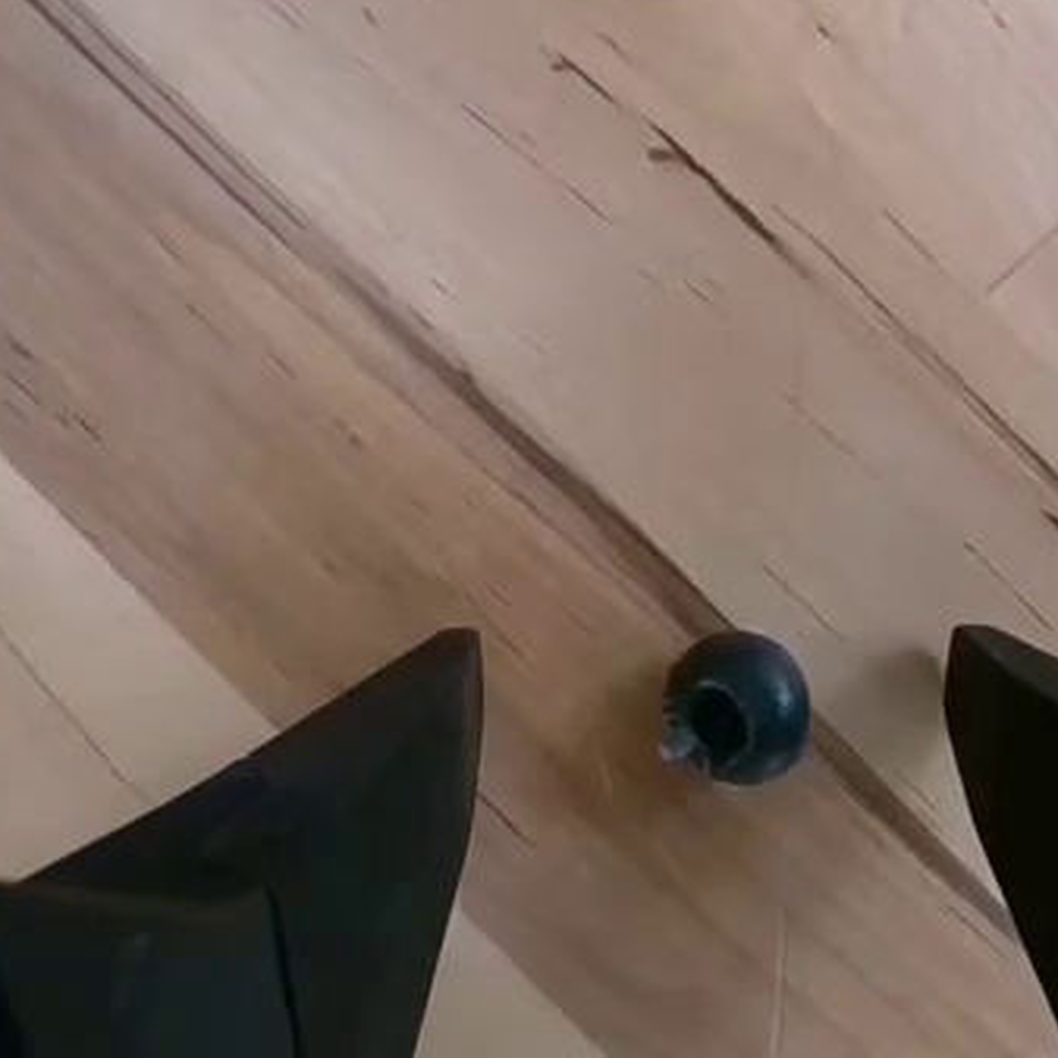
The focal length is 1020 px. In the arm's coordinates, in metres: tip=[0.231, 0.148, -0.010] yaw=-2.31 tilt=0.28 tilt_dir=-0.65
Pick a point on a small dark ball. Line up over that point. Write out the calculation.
Small dark ball: at (736, 707)
Going straight down, the gripper lands at: (732, 669)
Gap right in the image ≈ -0.001 m
Gap up in the image ≈ -0.002 m
Image right, in the arm's axes = (cos(yaw), sin(yaw)) = (cos(-2.31), sin(-2.31)) = (-0.674, -0.739)
Image up, in the arm's axes = (-sin(yaw), cos(yaw)) = (0.739, -0.674)
Move = gap right × image right + gap up × image up = -0.001 × (-0.674, -0.739) + (-0.002) × (0.739, -0.674) = (-0.001, 0.002) m
New position = tip + move = (0.231, 0.148) + (-0.001, 0.002) = (0.230, 0.150) m
Distance to move = √((-0.001)² + 0.002²) = 0.002 m
Lined up already (within 0.02 m)? 0.002 < 0.02, so yes
